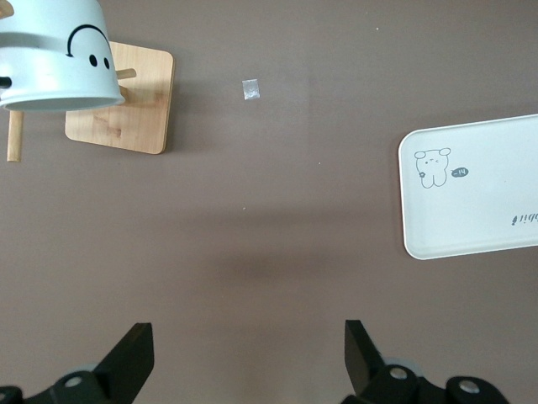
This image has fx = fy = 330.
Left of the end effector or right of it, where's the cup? left
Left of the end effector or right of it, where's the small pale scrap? left
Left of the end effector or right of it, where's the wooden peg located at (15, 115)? left
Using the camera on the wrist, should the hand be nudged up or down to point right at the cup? up
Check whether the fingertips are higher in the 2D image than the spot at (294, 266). no
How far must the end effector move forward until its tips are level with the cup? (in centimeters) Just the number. 9.5
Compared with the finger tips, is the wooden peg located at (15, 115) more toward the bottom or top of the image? top
